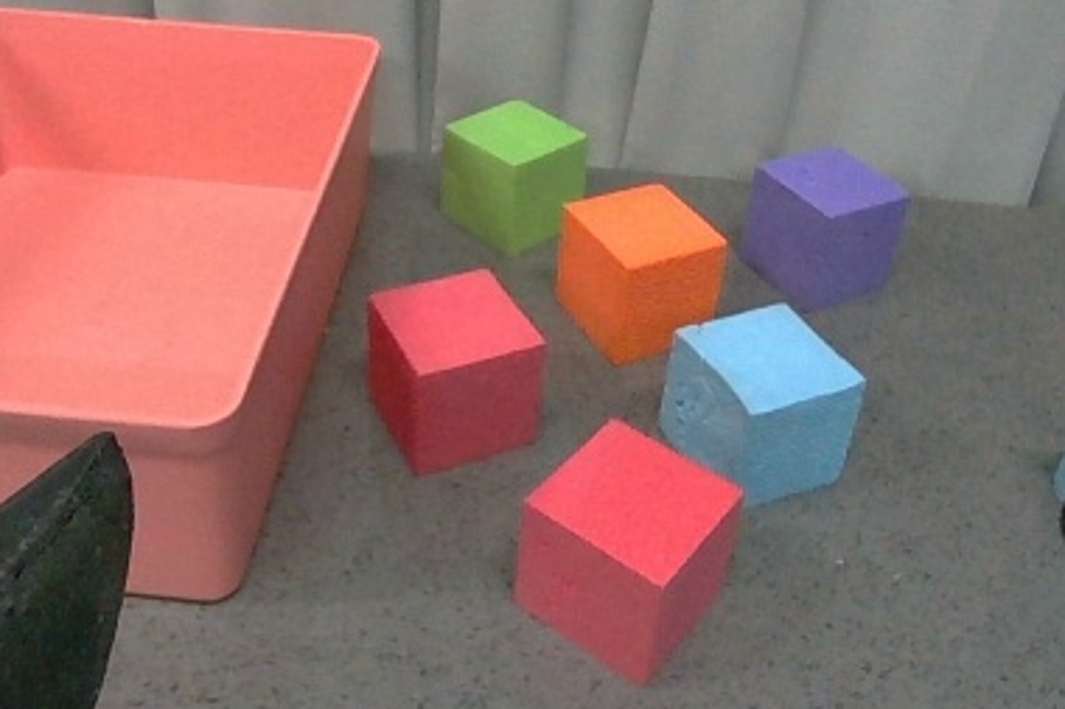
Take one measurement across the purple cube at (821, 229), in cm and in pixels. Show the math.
Actual size ~ 8.1 cm
Edge pixels: (749, 211), (895, 248)
Size in the image = sqrt((895 - 749)**2 + (248 - 211)**2) = 151 px
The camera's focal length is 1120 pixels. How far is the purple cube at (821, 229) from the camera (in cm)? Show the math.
Depth = focal length * actual size / size in the image = 1120 * 8.1 / 151 = 60.1 cm
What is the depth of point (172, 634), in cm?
40.9
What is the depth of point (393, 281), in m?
0.61
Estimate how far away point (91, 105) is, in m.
0.66
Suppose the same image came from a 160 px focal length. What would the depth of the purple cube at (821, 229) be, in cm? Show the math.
Depth = focal length * actual size / size in the image = 160 * 8.1 / 151 = 8.6 cm
